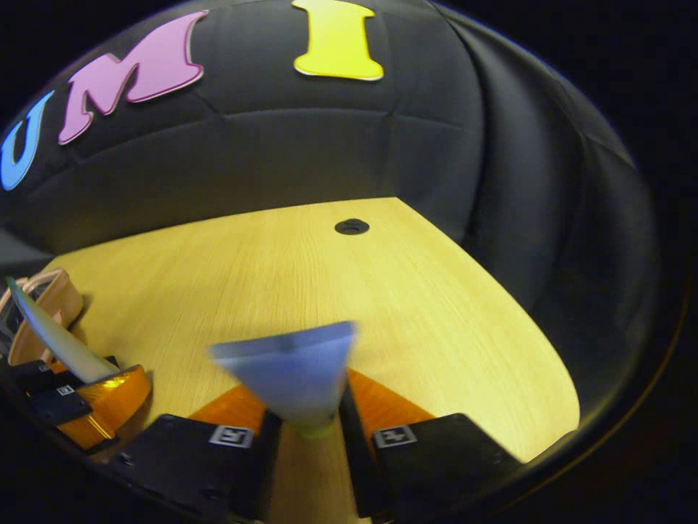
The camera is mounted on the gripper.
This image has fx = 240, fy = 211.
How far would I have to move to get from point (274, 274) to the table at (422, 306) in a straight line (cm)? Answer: roughly 17.0 cm
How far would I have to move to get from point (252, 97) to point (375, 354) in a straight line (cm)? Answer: roughly 44.4 cm
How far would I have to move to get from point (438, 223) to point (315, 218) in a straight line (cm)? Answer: roughly 33.3 cm
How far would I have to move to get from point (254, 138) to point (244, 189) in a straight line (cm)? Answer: roughly 11.7 cm
